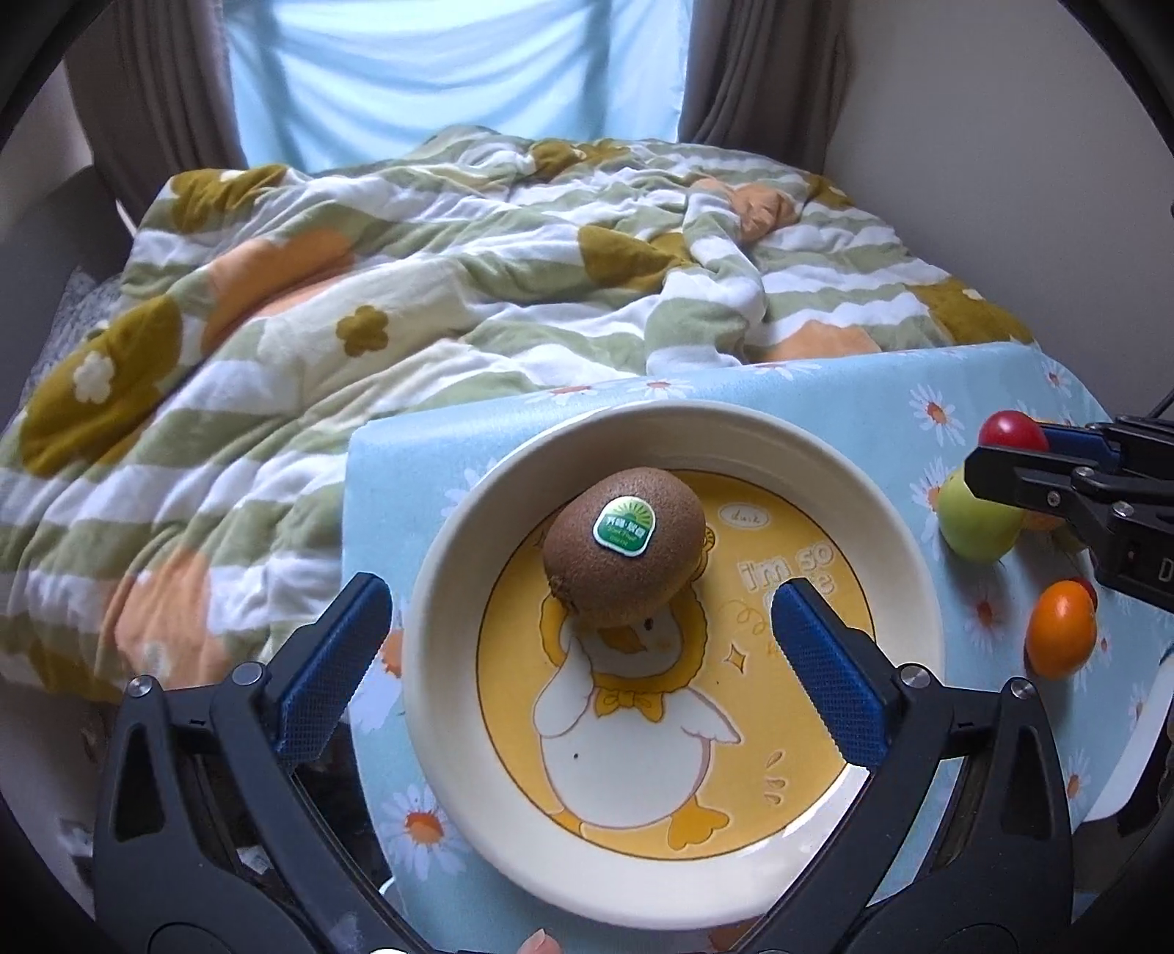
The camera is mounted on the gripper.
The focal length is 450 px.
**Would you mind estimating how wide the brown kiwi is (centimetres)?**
6.0

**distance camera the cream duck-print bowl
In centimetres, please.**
14.6

